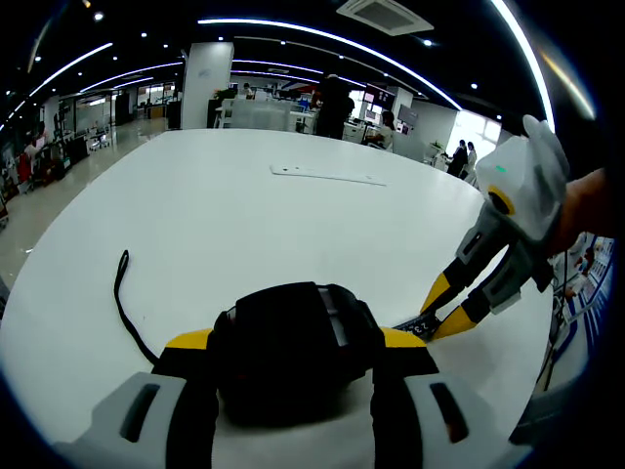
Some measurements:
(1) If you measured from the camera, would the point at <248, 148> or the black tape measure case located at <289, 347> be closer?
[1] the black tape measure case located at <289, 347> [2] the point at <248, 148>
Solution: 1
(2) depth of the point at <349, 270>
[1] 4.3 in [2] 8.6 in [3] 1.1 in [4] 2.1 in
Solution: 2
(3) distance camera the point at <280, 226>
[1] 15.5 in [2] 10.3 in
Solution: 2
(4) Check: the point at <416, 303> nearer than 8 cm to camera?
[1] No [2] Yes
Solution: 1
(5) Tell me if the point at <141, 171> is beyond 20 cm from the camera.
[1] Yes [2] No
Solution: 1
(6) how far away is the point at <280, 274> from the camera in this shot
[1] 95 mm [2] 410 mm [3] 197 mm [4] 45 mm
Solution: 3
